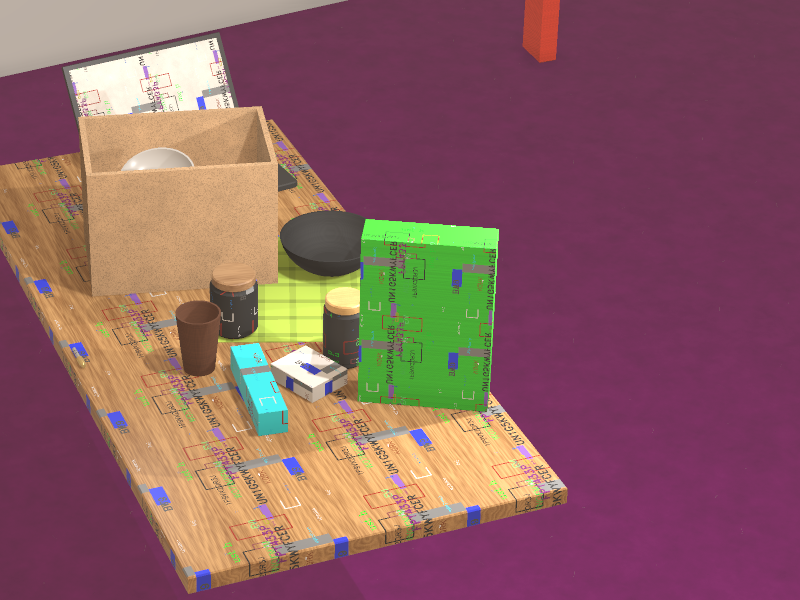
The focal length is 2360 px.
The box at 426,314 appears at a camera distance of 3.46 m.
The jar at 235,299 appears at a camera distance of 3.64 m.
The bowl at 324,242 appears at a camera distance of 3.93 m.
The point at 532,553 appears at a camera distance of 4.50 m.
The point at 419,307 appears at a camera distance of 3.45 m.
The point at 769,15 appears at a camera distance of 6.59 m.
From the box at 426,314 to the point at 343,375 it is 0.19 m.
